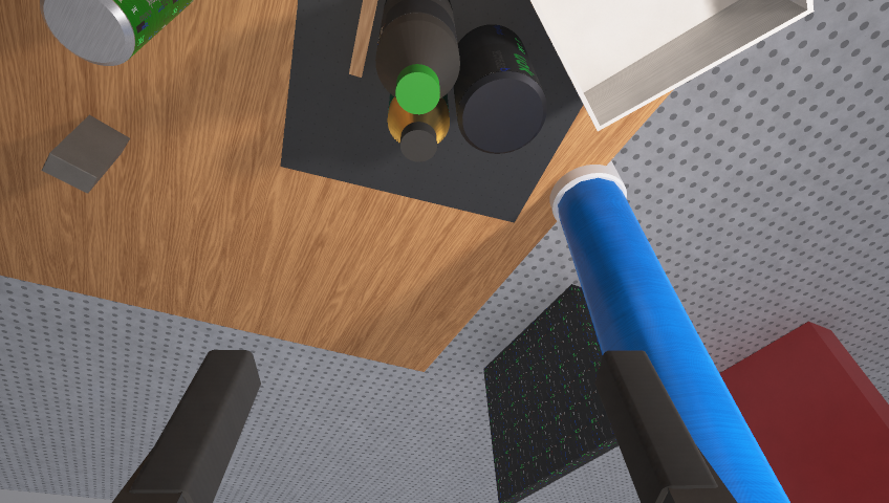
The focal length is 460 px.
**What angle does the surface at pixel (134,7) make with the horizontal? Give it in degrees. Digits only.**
90

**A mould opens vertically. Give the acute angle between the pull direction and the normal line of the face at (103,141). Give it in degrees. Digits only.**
90

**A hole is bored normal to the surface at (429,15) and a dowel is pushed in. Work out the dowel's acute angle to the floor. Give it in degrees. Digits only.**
0

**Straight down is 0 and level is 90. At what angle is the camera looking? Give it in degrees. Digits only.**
45

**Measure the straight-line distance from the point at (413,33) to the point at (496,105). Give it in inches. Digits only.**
3

